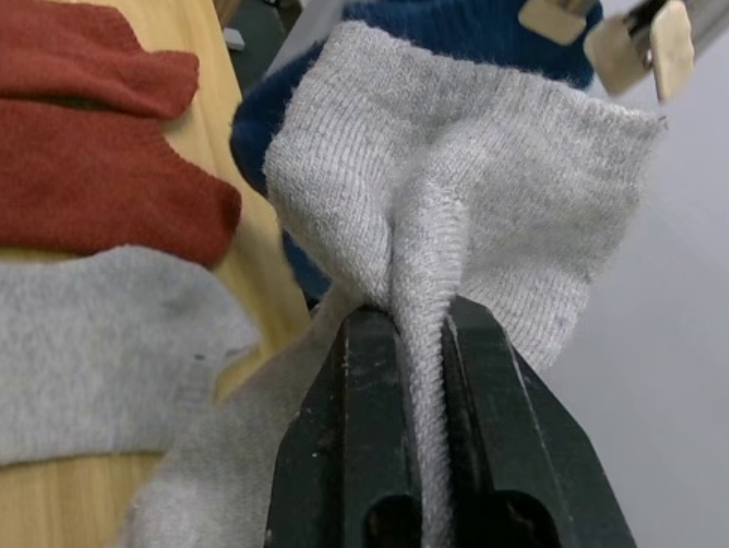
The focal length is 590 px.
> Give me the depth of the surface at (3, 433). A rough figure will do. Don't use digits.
One hundred ninety-five millimetres
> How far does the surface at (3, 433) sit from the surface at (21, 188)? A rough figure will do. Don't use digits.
One hundred one millimetres
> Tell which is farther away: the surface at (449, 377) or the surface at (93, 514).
The surface at (93, 514)
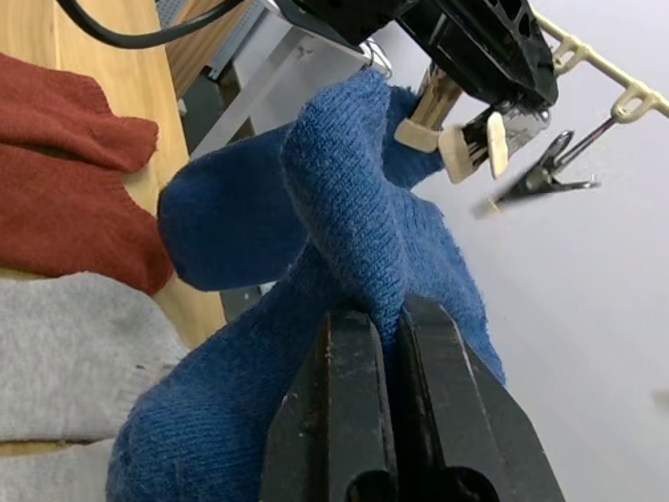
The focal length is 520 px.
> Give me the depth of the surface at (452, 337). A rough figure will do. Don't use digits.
Seventy-eight millimetres
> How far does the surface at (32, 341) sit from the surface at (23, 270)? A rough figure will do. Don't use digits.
Forty-two millimetres
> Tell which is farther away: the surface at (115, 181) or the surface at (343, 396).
The surface at (115, 181)
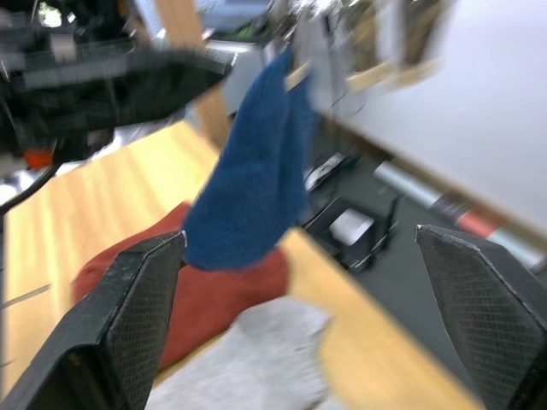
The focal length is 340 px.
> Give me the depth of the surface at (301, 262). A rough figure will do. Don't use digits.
Three hundred twenty-two millimetres
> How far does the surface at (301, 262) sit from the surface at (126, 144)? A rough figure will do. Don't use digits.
Three hundred eighty-three millimetres
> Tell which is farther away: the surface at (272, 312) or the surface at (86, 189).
The surface at (86, 189)
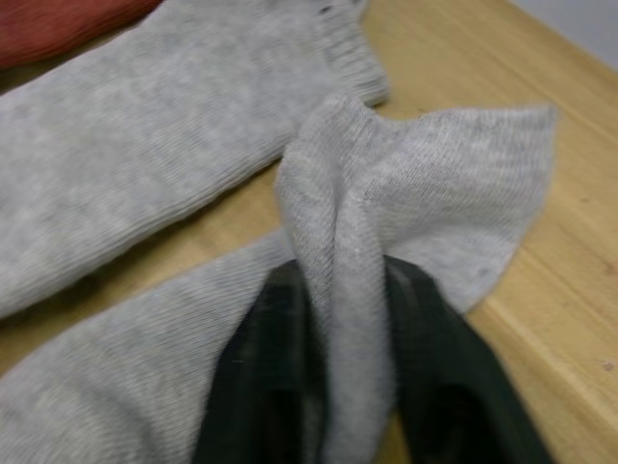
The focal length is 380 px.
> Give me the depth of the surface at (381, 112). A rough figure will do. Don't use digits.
One hundred forty-one millimetres
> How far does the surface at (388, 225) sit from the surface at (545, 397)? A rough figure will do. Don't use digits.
Sixty-seven millimetres
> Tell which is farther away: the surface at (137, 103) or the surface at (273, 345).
The surface at (137, 103)
